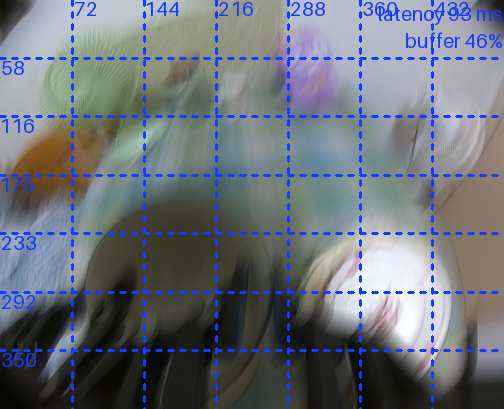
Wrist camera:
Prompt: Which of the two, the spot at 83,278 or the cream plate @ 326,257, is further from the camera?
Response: spot at 83,278

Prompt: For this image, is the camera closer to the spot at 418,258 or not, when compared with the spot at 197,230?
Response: No.

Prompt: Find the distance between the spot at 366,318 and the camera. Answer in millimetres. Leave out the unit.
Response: 181

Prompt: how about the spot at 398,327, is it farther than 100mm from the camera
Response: Yes.

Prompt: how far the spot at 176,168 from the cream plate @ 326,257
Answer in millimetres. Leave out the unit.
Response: 310

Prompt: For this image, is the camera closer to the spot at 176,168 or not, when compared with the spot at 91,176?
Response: Yes.

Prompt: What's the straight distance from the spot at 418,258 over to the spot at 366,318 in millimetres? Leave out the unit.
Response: 98

